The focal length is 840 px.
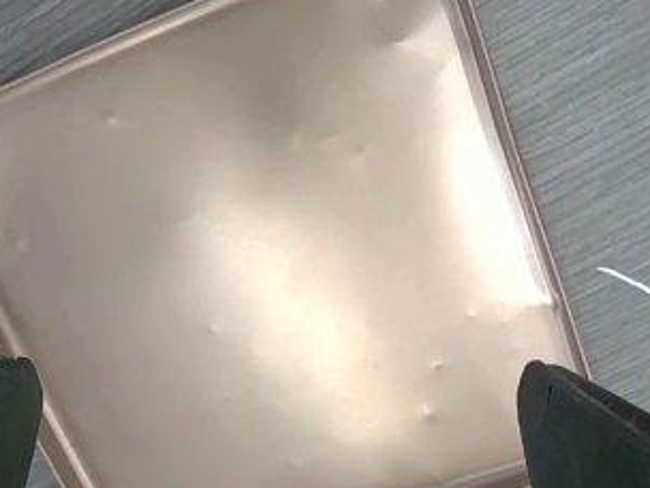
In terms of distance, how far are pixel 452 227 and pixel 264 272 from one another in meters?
0.06

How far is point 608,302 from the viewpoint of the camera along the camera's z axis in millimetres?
274

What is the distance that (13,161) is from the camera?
0.899ft

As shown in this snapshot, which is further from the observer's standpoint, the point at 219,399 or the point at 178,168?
the point at 219,399

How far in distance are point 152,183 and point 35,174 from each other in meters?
0.04

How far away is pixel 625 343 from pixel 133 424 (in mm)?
172

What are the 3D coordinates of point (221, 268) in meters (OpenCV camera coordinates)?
(-0.035, 0.008, 0.279)

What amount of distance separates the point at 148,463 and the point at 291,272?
9.2 centimetres

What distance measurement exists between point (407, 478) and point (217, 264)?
10.2 centimetres

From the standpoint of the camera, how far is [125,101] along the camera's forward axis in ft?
0.87

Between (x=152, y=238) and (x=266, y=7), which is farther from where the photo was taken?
(x=152, y=238)

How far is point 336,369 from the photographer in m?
0.29

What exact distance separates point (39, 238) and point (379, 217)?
0.12m

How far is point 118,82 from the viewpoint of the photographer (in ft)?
0.87

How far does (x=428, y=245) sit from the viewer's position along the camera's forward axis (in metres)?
0.27

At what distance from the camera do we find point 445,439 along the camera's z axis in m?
0.29

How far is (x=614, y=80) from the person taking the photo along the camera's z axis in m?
0.25

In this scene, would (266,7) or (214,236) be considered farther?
(214,236)

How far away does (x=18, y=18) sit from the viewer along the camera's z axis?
0.858 feet

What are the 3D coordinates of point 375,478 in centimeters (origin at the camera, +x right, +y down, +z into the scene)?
(1.8, 8.4, 29.8)

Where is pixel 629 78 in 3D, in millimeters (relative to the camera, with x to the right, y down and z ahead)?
(90, -49, 253)
